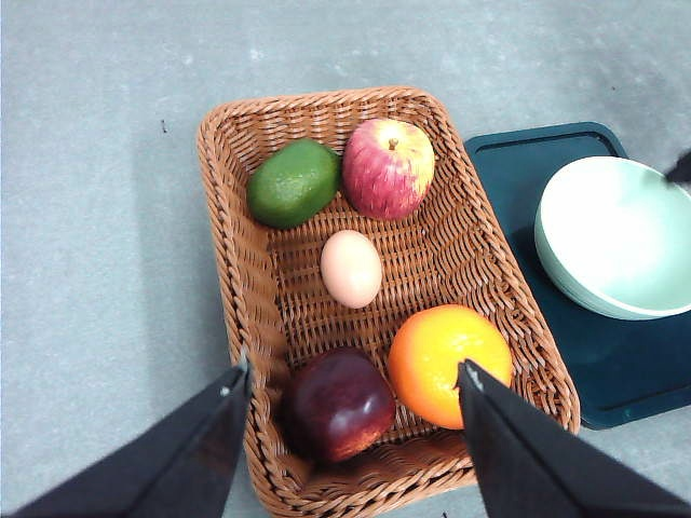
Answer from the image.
**Question:** With the camera looking straight north, which compass direction, west or east, leads from the dark red apple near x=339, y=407 toward the orange near x=443, y=335?
**Answer:** east

**Question:** If a tool sweeps the dark red apple rightward in the camera image, does the dark red apple get closer to the orange near x=443, y=335?
**Answer:** yes

